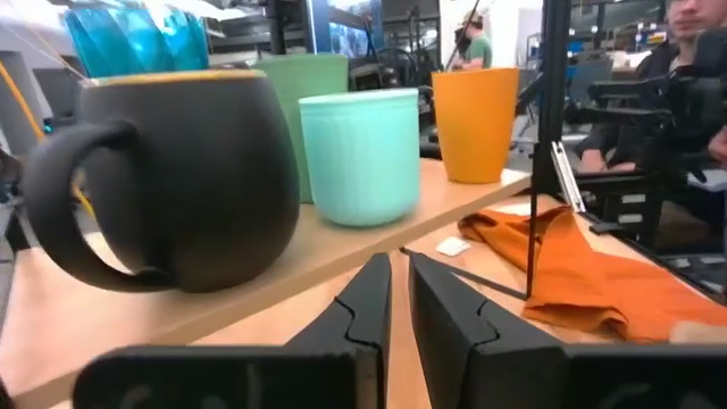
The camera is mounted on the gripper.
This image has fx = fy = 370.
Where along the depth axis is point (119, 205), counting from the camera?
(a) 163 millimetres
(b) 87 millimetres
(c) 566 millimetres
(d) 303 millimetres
a
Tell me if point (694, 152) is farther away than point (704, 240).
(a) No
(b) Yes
a
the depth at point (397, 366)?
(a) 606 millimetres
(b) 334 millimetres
b
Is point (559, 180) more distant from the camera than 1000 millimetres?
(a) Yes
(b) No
b
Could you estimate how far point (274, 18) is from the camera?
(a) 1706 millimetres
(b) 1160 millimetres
b
